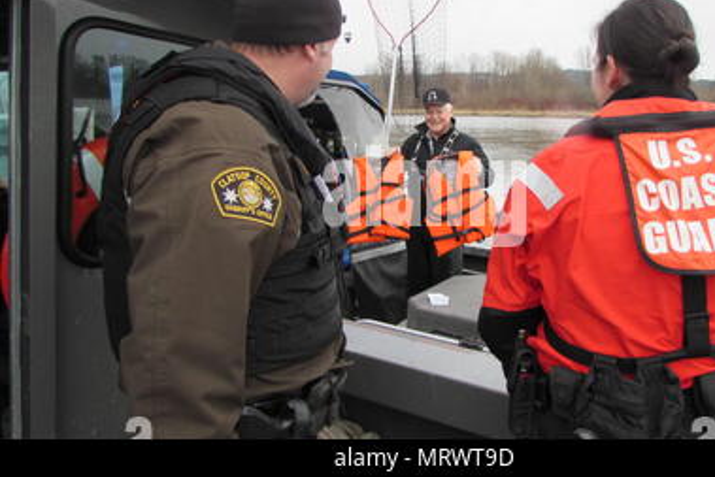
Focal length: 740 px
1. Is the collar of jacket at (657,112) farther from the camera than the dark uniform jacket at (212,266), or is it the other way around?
collar of jacket
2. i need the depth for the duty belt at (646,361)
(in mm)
1430
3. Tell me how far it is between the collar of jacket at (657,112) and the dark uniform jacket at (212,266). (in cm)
89
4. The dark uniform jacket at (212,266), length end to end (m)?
0.60
